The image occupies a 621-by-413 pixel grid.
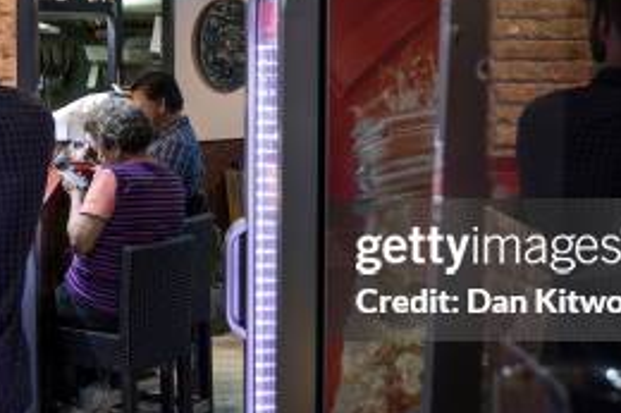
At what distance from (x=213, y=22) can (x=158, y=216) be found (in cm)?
580

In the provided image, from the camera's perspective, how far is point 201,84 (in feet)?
30.7

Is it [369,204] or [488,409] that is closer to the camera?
[488,409]

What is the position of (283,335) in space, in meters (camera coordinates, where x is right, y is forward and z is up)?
(-0.06, 2.55, -0.28)

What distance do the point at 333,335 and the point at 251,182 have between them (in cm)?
43

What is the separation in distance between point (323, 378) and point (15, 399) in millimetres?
694

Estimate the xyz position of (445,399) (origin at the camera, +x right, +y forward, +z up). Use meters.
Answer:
(0.06, 0.55, -0.09)

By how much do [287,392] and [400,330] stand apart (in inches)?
34.4

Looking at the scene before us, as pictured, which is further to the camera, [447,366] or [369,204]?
[369,204]

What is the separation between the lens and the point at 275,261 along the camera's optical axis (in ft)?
8.32

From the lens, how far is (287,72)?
2.45 meters

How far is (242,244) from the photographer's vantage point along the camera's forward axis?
2.99 m

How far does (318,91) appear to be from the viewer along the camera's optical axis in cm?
248

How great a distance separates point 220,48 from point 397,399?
7611 millimetres

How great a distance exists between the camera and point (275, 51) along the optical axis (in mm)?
2516

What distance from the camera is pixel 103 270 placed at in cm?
392

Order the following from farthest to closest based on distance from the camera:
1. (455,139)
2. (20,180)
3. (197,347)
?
(197,347) > (20,180) > (455,139)

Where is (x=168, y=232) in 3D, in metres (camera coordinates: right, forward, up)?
(-0.52, 4.10, -0.10)

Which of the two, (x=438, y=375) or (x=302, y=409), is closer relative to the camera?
(x=438, y=375)

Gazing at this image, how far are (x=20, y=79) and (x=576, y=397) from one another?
423 centimetres

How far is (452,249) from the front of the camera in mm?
533

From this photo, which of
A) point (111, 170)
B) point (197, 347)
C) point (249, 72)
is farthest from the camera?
point (197, 347)

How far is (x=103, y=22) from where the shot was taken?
28.8 feet
